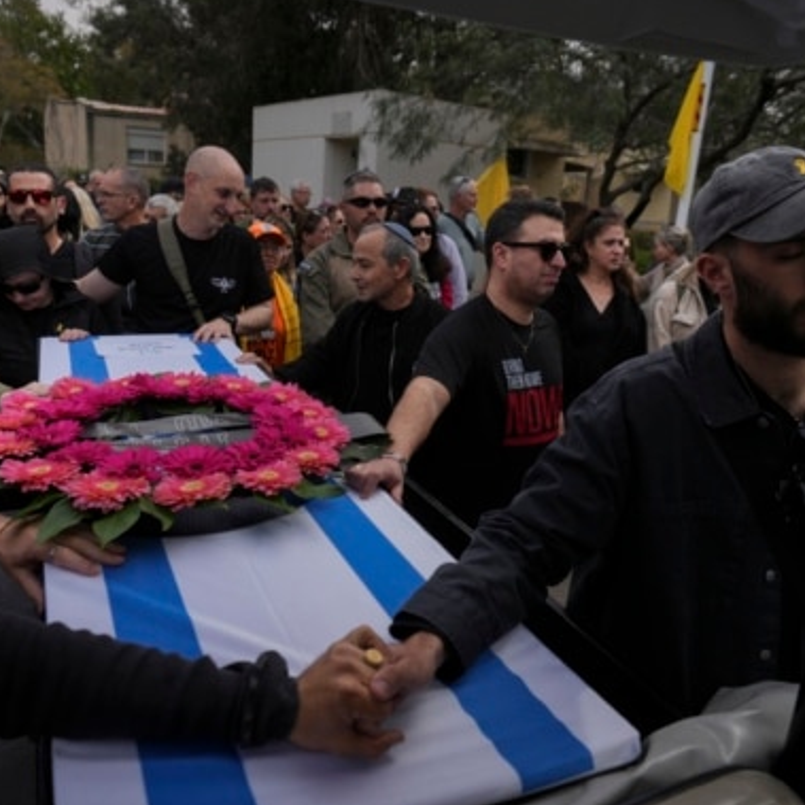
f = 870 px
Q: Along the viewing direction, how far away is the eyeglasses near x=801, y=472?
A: ~1.14 meters
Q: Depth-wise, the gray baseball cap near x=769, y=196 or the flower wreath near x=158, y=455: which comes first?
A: The gray baseball cap
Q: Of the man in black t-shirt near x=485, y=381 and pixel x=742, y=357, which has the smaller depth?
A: Pixel x=742, y=357
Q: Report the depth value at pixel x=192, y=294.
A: ~2.74 meters
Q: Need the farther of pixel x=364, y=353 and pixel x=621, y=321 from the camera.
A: Pixel x=621, y=321
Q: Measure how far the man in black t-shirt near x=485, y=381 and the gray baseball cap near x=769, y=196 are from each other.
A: ~0.92 meters
